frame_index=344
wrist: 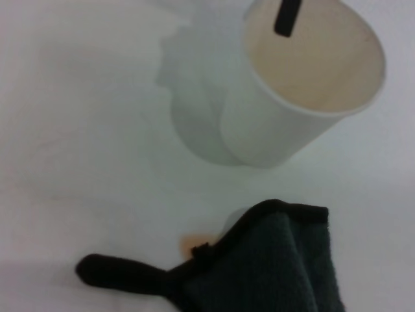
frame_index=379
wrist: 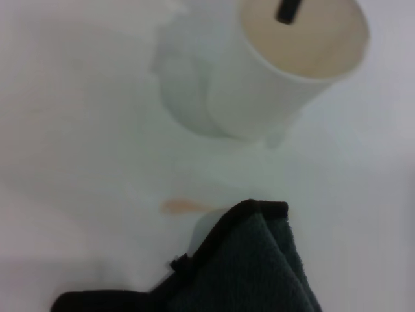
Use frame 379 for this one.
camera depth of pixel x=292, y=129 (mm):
261
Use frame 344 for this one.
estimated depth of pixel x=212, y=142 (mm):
243
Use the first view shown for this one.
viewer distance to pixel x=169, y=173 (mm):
228
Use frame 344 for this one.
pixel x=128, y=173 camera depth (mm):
223
